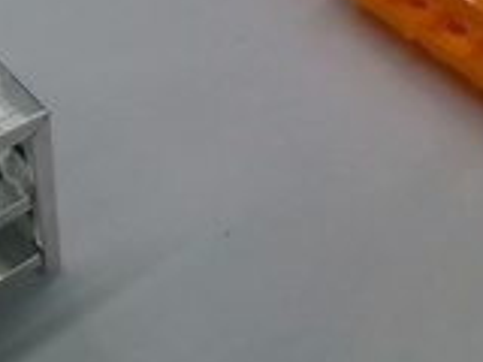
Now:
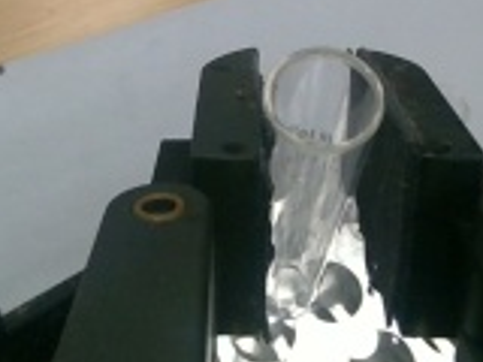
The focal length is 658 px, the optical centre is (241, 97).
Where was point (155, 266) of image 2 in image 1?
on the gripper
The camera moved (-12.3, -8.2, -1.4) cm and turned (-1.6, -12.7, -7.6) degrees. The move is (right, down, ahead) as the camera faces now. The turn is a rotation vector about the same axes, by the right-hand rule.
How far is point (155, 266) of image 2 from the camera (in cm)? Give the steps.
Same point in image 1: it moves with the camera, so can't triangulate
Depth by eye: about 6.5 cm
